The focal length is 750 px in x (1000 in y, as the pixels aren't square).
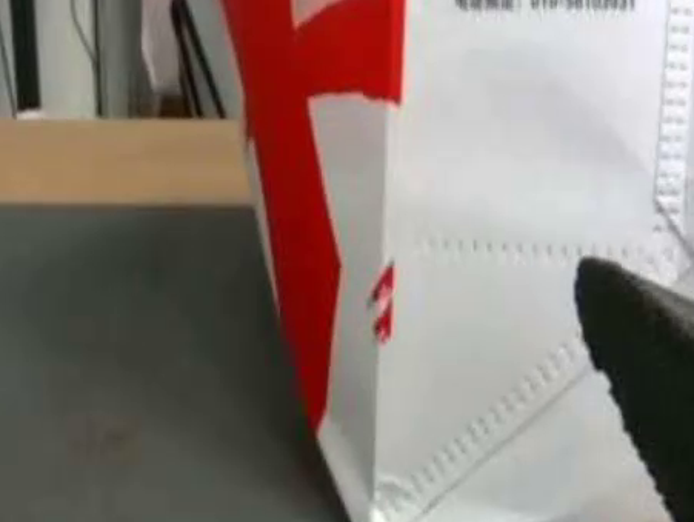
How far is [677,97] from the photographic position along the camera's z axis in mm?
267

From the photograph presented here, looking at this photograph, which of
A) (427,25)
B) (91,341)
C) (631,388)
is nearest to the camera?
(631,388)

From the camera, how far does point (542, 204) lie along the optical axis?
0.270m

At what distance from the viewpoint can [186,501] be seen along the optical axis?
31.5 centimetres

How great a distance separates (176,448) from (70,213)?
28.1 cm

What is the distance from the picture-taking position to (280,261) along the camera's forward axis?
31.7cm

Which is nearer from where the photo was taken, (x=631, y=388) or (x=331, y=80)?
(x=631, y=388)

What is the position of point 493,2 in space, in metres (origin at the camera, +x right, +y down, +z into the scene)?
(0.046, -0.064, 0.257)

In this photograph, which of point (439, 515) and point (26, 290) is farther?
point (26, 290)

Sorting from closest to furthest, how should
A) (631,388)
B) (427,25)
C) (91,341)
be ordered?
(631,388), (427,25), (91,341)

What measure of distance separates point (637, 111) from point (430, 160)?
68 mm

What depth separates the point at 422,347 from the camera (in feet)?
0.916

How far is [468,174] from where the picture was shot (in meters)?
0.266

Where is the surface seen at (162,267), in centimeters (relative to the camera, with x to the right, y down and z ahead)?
(-12.7, 0.2, 49.8)

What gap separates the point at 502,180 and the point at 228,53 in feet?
0.428

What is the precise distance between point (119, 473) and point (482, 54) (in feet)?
0.660

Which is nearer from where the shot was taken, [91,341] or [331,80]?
[331,80]

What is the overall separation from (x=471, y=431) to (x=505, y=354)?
0.025 m

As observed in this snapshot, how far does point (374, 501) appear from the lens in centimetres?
29.3

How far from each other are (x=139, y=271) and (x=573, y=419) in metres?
0.301

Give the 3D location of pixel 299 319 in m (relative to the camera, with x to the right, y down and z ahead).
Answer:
(-0.021, 0.018, 0.313)

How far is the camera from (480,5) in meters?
0.257

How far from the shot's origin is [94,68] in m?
1.971
